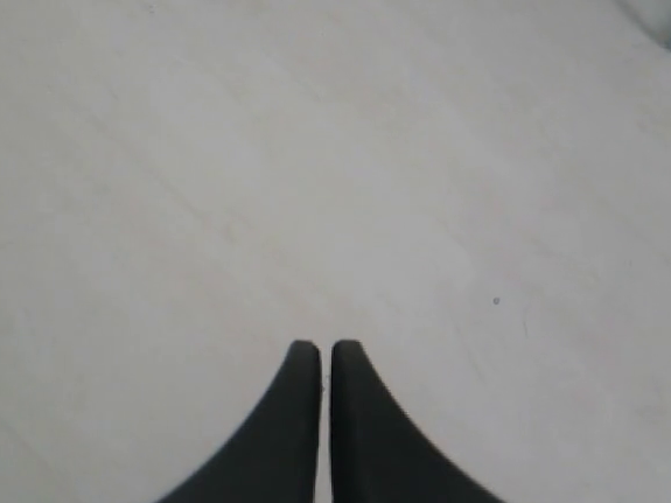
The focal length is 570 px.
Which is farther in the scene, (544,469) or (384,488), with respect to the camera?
(544,469)

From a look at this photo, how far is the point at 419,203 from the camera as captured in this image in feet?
1.298

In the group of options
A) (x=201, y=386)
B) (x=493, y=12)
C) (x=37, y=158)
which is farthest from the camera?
(x=493, y=12)

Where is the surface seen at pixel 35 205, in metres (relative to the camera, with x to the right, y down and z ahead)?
(-0.190, -0.029, 0.366)

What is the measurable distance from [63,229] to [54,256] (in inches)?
0.70

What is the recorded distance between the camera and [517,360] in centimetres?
37.4

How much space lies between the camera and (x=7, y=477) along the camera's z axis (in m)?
0.323

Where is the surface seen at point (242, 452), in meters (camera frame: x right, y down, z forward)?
(-0.012, 0.026, 0.077)

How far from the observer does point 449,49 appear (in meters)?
0.432

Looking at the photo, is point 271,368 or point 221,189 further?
point 221,189

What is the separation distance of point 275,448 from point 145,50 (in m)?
0.388

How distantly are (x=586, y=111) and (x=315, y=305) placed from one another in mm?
252

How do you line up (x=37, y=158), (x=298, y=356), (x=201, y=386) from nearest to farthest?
1. (x=298, y=356)
2. (x=201, y=386)
3. (x=37, y=158)

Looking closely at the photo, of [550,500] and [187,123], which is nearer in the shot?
[550,500]

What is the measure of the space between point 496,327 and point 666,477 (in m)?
0.135

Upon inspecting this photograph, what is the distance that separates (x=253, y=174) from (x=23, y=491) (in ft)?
0.742

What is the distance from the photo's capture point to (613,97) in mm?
437

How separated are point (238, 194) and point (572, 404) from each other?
0.253m

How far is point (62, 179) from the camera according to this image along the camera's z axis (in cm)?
37.3

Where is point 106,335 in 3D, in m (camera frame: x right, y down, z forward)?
(-0.137, 0.050, 0.349)

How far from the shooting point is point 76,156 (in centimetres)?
37.8

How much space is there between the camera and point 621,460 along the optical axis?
0.364 meters

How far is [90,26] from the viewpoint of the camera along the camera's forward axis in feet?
1.325
